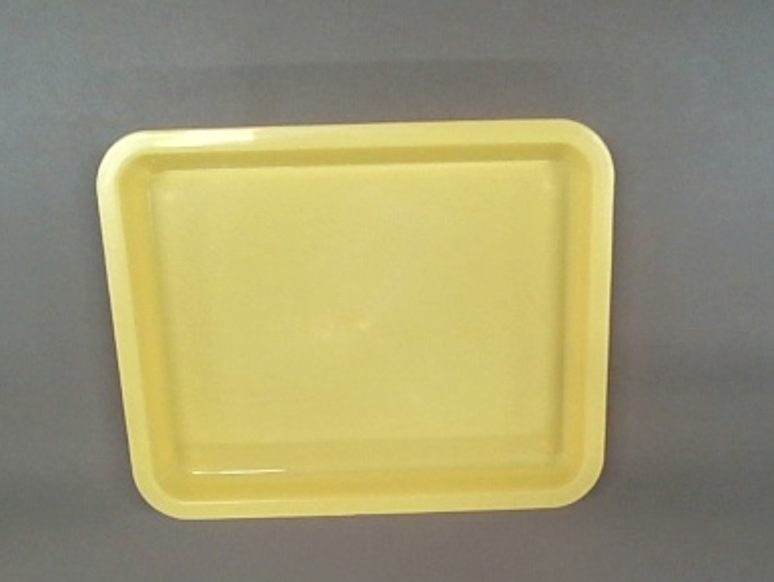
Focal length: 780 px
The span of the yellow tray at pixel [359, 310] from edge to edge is 33.0 cm.
